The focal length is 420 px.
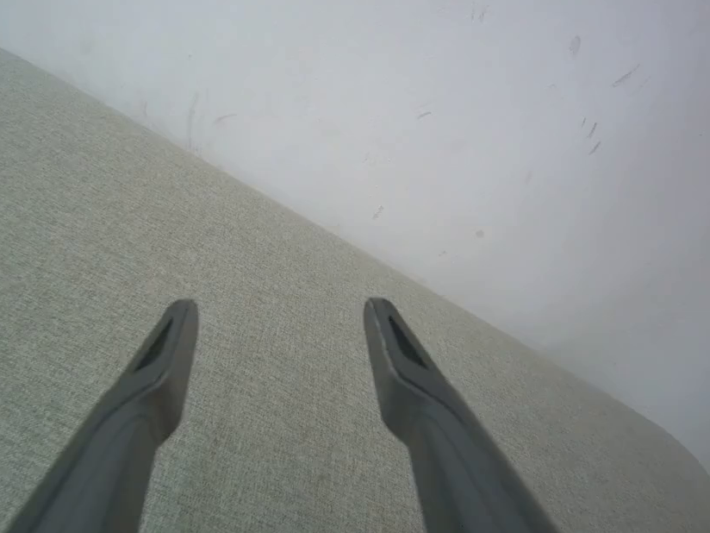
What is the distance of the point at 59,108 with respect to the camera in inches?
12.69

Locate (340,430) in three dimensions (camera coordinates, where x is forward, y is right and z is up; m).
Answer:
(0.239, -0.008, -0.094)

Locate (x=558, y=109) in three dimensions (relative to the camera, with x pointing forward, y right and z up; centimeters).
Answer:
(48.7, 21.9, 17.0)

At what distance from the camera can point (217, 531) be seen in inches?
6.55

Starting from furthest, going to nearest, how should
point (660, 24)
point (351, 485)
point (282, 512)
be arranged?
point (660, 24)
point (351, 485)
point (282, 512)

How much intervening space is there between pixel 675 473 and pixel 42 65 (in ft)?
2.916

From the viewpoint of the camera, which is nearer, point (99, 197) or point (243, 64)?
point (99, 197)

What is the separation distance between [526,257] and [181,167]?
1.489ft

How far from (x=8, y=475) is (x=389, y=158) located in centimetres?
47.9

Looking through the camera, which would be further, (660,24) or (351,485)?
(660,24)

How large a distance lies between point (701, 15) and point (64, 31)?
2.240 feet

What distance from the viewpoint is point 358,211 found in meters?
0.575

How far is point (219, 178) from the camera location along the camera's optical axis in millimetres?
380

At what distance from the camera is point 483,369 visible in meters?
0.393

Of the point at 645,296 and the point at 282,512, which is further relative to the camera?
the point at 645,296

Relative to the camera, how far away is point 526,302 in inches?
25.02

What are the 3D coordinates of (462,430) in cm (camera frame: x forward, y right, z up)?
(7.0, 1.7, -2.7)

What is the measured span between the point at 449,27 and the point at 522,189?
0.680 feet

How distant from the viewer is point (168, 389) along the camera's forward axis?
0.248 feet

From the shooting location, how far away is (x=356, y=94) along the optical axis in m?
0.492

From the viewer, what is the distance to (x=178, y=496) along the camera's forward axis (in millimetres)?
166

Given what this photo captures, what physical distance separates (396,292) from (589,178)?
29.0 cm

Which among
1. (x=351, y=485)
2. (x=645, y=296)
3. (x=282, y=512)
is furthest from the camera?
(x=645, y=296)
